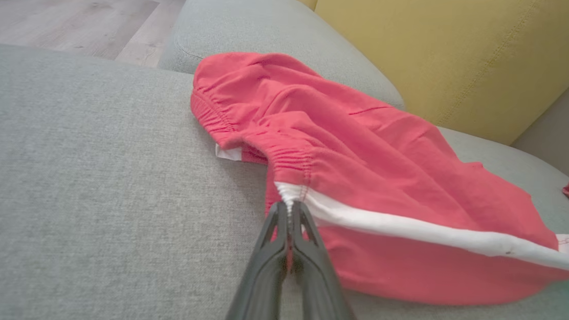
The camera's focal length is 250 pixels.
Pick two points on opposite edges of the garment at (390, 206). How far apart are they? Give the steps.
Actual span ≈ 30.2 cm
Endpoints: (195, 73), (523, 297)
Apparent span = √((523 − 195)² + (297 − 73)²) = 397 px
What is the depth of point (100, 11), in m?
1.332
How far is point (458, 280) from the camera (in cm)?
14.5
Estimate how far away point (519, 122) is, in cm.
61.3
